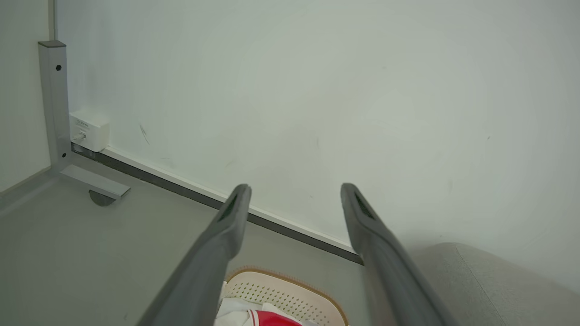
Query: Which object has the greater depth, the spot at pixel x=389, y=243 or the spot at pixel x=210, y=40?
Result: spot at pixel x=210, y=40
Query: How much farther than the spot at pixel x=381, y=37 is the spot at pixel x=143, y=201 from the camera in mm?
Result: 179
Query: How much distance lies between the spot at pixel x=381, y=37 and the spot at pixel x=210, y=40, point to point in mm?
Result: 390
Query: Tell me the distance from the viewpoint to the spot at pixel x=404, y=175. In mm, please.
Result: 646
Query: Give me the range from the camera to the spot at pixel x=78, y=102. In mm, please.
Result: 595
